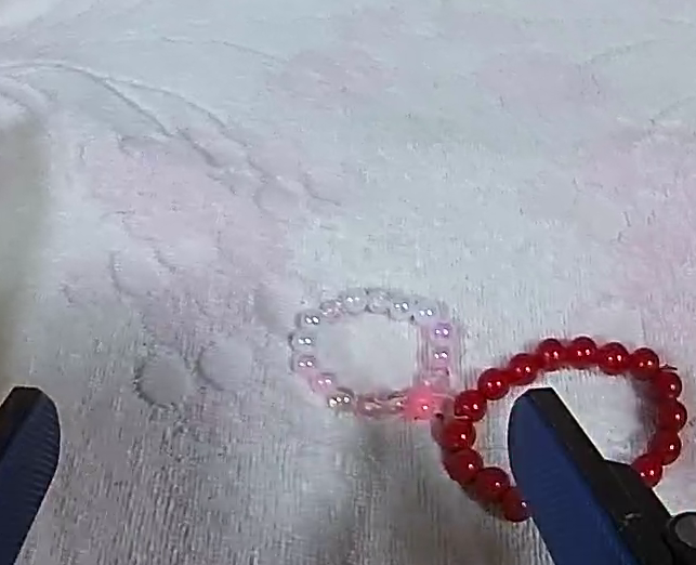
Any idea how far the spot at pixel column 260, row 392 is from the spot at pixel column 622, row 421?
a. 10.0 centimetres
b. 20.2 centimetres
a
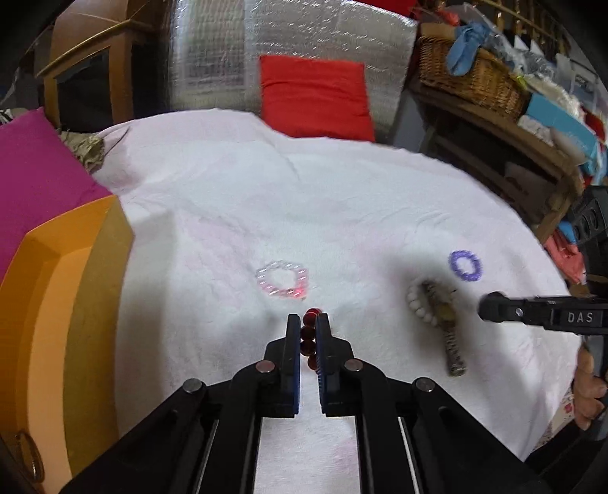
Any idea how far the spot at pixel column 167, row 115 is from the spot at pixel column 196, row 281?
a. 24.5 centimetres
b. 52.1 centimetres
b
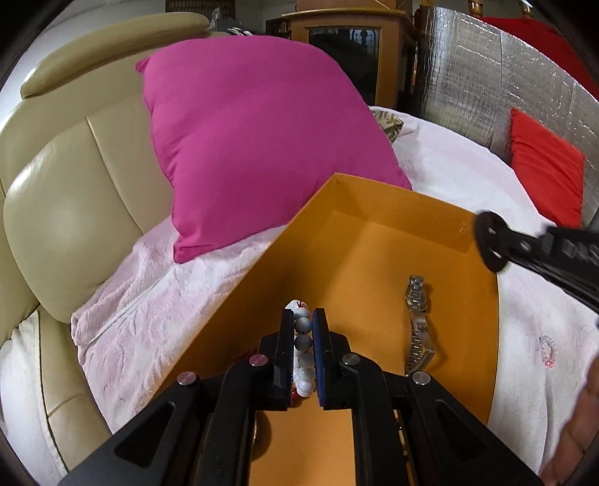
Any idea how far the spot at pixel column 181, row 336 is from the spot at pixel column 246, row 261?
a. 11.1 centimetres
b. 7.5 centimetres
a
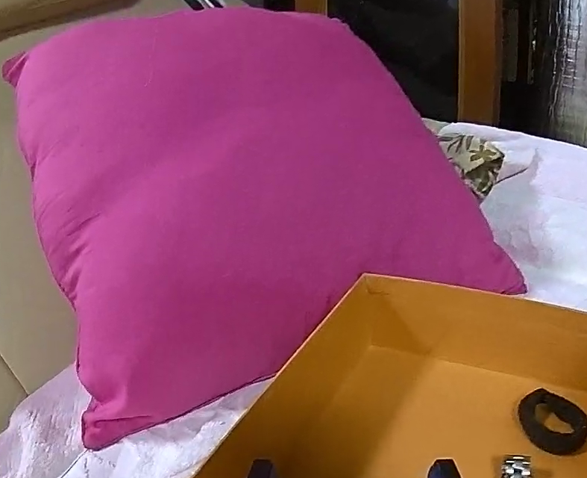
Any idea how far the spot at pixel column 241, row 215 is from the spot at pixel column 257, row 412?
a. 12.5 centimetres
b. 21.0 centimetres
a
